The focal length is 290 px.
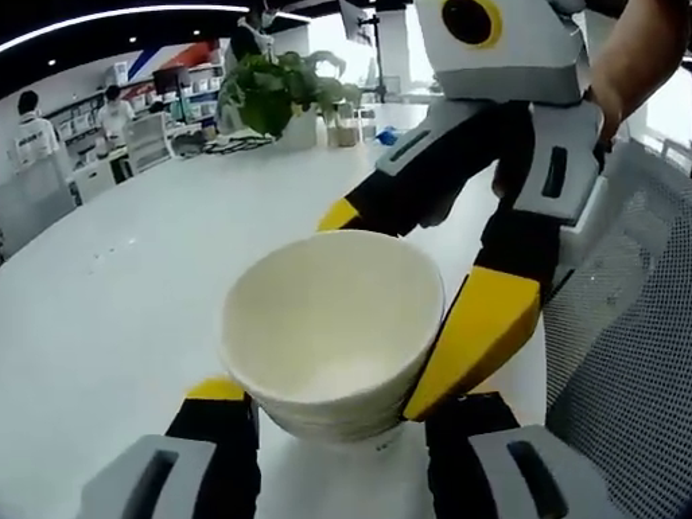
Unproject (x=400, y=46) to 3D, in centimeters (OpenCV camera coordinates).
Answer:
(111.1, -415.7, 436.5)

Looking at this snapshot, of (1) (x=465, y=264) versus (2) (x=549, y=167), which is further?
(1) (x=465, y=264)

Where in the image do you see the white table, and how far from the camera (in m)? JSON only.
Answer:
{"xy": [104, 308], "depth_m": 0.254}

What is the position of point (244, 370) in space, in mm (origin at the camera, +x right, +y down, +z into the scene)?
(-27, 31, 70)

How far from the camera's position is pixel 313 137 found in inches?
30.09

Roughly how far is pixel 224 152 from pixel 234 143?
0.435 feet

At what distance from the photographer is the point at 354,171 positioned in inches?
21.60

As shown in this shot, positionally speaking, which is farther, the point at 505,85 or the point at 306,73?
the point at 306,73

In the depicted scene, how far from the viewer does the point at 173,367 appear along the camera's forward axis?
0.649 ft

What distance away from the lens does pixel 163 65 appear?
384.3cm

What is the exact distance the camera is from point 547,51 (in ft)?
0.21

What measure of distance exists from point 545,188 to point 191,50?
6.71 m

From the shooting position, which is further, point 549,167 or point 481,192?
point 481,192

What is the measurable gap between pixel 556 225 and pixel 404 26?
6.15 meters

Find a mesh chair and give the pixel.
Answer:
(656, 362)

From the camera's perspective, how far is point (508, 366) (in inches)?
7.08

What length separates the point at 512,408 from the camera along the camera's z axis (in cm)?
15.2

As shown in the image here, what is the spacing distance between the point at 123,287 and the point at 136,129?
2.77m

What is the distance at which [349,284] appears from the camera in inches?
4.24
